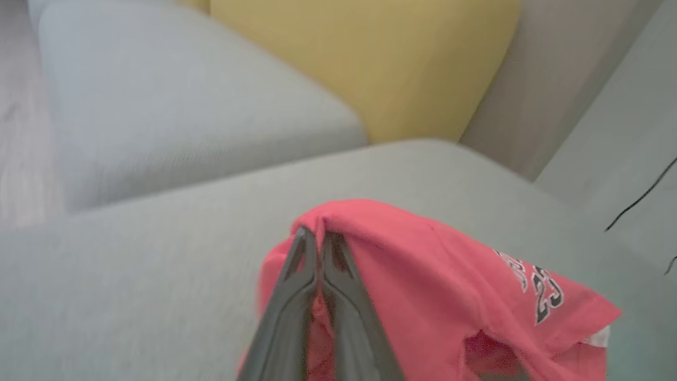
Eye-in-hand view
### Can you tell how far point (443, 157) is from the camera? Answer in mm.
560mm

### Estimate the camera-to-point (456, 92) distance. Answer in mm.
725mm

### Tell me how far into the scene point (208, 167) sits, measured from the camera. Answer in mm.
468mm

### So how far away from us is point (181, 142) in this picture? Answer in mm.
452mm

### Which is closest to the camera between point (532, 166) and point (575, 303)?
point (575, 303)

